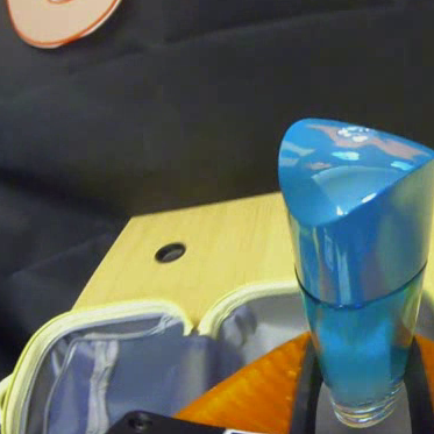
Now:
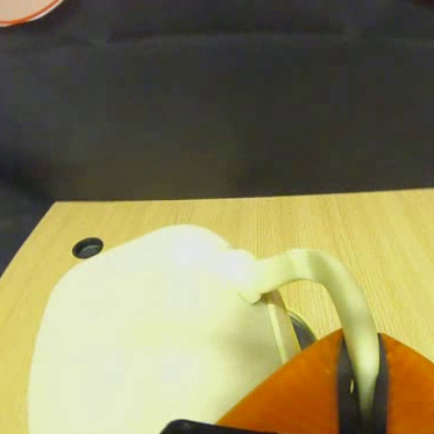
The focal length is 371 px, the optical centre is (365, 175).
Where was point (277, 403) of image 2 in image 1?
on the gripper
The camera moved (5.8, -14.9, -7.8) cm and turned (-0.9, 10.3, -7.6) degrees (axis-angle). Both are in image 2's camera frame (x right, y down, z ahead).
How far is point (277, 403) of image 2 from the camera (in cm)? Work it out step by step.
In image 1: it moves with the camera, so can't triangulate
Estimated depth ≈ 8.5 cm
